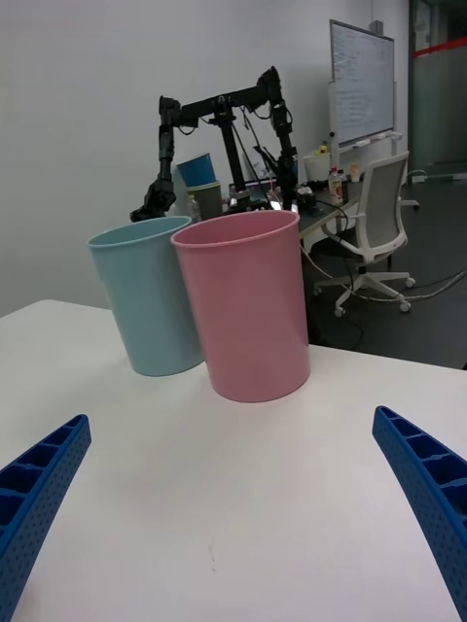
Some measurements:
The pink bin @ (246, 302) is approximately fifteen centimetres in width.
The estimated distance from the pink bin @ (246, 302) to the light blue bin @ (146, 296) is eighteen centimetres.
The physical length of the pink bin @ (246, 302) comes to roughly twenty-seven centimetres.
